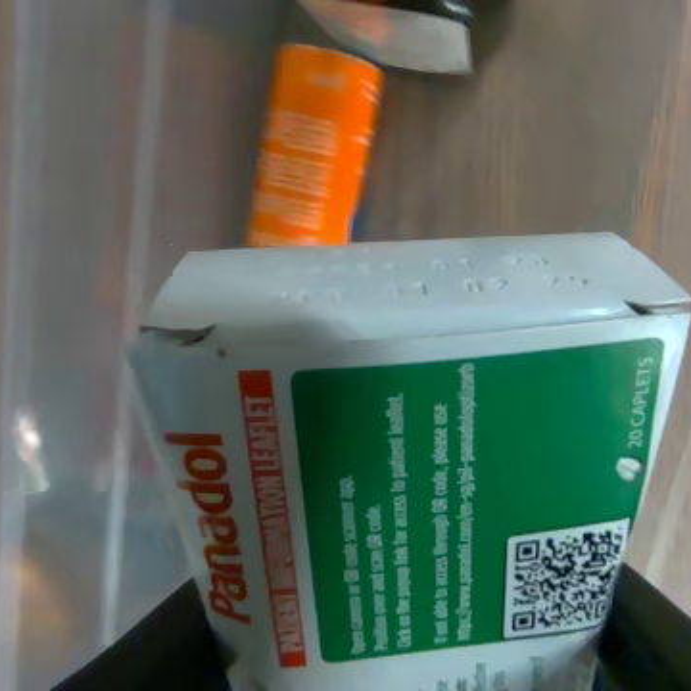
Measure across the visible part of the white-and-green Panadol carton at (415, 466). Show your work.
Actual size ≈ 4.8 cm
Opposite edges: (166, 476), (653, 458)
Size in the image = √((653 - 166)² + (476 - 458)²) = 487 px
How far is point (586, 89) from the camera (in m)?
0.18
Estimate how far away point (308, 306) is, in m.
0.06
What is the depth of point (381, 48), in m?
0.17
